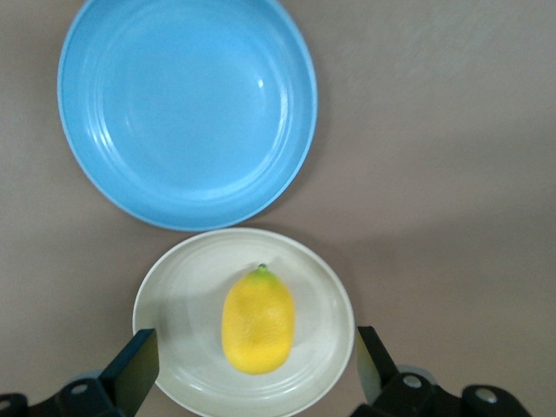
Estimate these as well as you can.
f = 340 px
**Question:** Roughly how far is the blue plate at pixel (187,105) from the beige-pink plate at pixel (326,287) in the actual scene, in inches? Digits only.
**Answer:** 7.5

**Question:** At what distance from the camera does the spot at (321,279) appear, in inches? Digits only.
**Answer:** 11.3

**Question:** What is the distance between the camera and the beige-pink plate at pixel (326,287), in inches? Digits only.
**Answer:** 11.4

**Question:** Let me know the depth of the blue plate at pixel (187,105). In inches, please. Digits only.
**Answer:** 10.5

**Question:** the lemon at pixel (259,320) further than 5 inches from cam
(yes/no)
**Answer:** Yes

